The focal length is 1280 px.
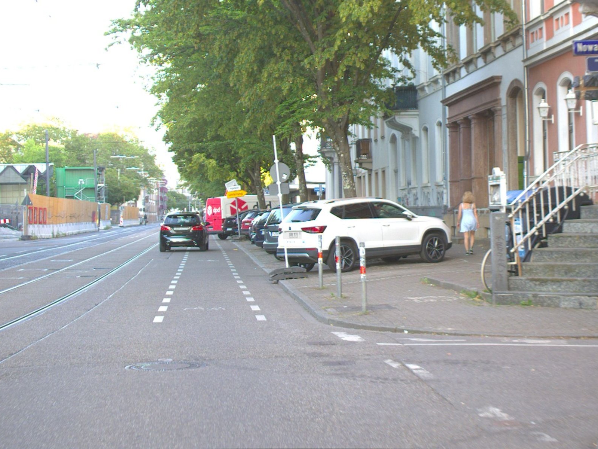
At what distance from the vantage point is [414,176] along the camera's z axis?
52789 millimetres

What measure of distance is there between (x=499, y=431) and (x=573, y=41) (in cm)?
2116

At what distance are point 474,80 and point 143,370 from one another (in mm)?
29453

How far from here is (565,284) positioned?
16986mm

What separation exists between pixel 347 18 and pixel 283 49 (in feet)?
12.2

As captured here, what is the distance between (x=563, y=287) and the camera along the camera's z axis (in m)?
16.9

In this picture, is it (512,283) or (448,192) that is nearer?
(512,283)

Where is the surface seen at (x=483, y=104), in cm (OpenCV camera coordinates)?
(556, -359, 3864)

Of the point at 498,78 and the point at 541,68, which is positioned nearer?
the point at 541,68

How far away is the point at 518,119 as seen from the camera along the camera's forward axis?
34452 millimetres

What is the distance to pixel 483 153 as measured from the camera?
38.4 metres

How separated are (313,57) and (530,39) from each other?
6.26 metres

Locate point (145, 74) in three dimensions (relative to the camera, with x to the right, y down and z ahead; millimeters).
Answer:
(-5730, -5577, 47955)

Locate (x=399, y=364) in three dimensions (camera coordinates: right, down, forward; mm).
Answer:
(952, 1311, 12121)

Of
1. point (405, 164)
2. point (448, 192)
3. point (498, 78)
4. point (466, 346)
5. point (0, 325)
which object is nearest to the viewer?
point (466, 346)

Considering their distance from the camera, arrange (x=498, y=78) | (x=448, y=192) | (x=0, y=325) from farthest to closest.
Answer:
(x=448, y=192)
(x=498, y=78)
(x=0, y=325)

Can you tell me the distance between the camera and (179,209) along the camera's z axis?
49349mm

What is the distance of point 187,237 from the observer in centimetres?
4928

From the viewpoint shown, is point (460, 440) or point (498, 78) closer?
point (460, 440)

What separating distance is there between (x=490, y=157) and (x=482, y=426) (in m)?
30.1

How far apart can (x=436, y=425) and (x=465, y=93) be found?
33696mm

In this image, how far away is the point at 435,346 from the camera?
1350cm

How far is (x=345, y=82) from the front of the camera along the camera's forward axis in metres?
31.0
